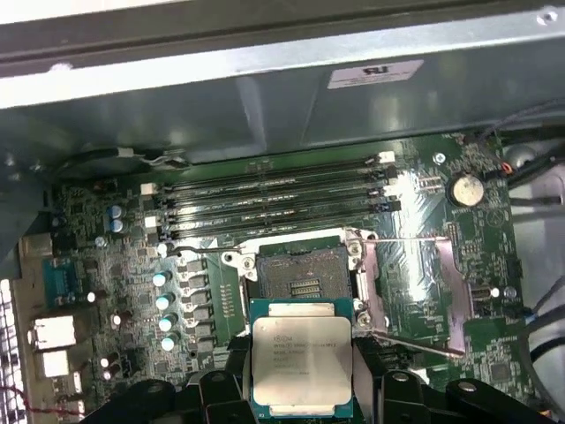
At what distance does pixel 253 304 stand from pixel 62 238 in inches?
6.22

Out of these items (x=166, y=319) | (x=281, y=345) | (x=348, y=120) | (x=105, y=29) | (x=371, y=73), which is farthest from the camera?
(x=166, y=319)

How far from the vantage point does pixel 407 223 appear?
0.766 feet

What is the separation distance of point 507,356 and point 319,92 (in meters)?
0.222

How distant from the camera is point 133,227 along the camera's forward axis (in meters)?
0.233

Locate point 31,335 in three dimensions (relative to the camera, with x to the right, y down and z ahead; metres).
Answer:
(-0.146, 0.069, 0.201)

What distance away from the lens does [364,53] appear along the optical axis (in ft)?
0.273

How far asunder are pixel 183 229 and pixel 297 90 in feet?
0.448

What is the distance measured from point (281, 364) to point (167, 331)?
11.6 cm

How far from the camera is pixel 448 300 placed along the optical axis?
0.766 feet

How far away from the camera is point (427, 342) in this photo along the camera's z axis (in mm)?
233

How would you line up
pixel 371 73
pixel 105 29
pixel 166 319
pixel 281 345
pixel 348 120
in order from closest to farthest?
pixel 105 29
pixel 371 73
pixel 281 345
pixel 348 120
pixel 166 319

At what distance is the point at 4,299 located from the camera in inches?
7.47

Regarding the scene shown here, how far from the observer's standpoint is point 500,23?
0.084 m

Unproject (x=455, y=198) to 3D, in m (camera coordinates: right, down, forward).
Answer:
(0.113, -0.012, 0.228)

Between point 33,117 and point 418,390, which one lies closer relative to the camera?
point 418,390

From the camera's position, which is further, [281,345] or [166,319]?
[166,319]

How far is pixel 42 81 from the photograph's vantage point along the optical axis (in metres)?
0.082

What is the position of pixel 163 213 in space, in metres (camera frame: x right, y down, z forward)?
(-0.076, -0.002, 0.223)

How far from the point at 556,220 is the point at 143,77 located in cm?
28.6

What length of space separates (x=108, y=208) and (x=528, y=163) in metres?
0.291

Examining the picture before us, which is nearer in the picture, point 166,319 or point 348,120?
point 348,120

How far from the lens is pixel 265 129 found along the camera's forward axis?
17.6 centimetres
